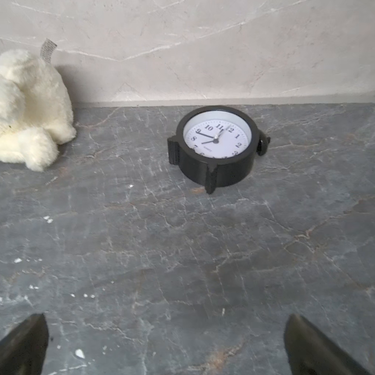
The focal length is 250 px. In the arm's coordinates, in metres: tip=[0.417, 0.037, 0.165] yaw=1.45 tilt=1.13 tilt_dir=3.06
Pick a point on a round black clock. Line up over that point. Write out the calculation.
Round black clock: pixel (216, 147)
Going straight down, the gripper lands at: (184, 363)
Offset right in the image ≈ 0.046 m
Offset up in the image ≈ 0.197 m
Image right, in the arm's axes = (cos(yaw), sin(yaw)) = (cos(1.45), sin(1.45)) = (0.121, 0.993)
Image up, in the arm's axes = (-sin(yaw), cos(yaw)) = (-0.993, 0.121)
Move = offset right · image right + offset up · image up = 0.046 · (0.121, 0.993) + 0.197 · (-0.993, 0.121) = (-0.190, 0.070) m
Target = tip + move = (0.417, 0.037) + (-0.190, 0.070) = (0.227, 0.107) m
Length of the move = √((-0.190)² + 0.070²) = 0.202 m
Lined up already (within 0.02 m)? 0.202 ≥ 0.02, so no
